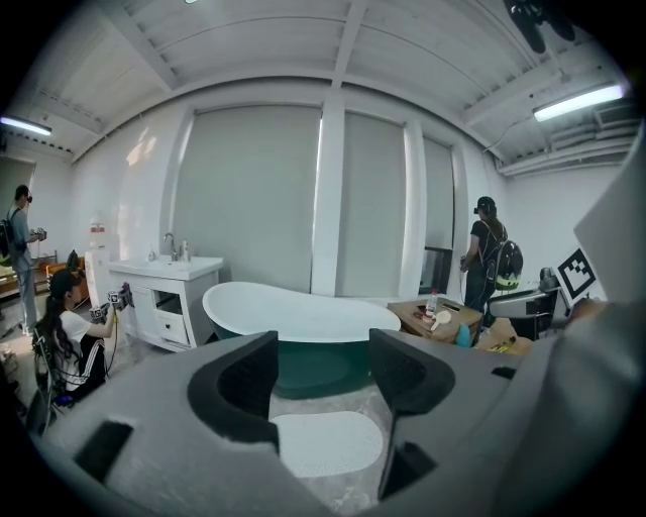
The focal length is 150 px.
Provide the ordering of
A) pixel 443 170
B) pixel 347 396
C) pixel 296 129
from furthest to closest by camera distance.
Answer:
pixel 443 170 → pixel 296 129 → pixel 347 396

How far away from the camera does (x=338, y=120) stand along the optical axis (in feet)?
4.102

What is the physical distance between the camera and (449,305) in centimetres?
109.6

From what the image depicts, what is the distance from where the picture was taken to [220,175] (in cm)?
126.5

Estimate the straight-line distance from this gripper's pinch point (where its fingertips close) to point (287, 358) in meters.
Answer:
0.711

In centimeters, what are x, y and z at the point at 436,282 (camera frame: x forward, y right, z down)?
(195.4, 167.1, 36.0)

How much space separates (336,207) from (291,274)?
761 mm

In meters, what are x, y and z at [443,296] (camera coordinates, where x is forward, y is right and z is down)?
(1.760, 1.652, 0.530)

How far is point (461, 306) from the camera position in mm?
1088

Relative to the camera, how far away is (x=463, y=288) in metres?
1.583

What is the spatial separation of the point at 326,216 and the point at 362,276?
72.7 centimetres

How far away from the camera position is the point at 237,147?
125.3 cm

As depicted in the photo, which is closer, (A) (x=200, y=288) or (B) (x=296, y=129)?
(A) (x=200, y=288)

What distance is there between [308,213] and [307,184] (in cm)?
29.2

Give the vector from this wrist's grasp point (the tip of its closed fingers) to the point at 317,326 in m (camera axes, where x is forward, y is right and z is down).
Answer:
(1.117, -0.065, 0.529)

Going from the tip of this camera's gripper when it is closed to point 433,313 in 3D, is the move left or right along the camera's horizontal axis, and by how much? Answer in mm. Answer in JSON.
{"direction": "right", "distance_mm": 750}

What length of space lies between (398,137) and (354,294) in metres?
1.944

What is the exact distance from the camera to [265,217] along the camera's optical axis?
1374 mm

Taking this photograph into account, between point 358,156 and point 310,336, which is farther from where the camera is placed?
point 358,156

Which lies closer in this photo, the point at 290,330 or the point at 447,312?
the point at 447,312

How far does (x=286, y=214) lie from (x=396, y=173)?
1.300 metres

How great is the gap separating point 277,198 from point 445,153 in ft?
7.866

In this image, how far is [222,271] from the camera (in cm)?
136.7

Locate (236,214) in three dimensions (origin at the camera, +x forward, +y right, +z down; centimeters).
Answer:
(133.5, -85.0, -42.5)

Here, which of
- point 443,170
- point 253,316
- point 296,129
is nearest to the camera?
point 253,316

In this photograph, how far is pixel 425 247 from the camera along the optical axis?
1728 mm

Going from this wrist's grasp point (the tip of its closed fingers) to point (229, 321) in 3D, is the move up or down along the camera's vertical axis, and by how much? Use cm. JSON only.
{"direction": "down", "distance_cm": 35.7}
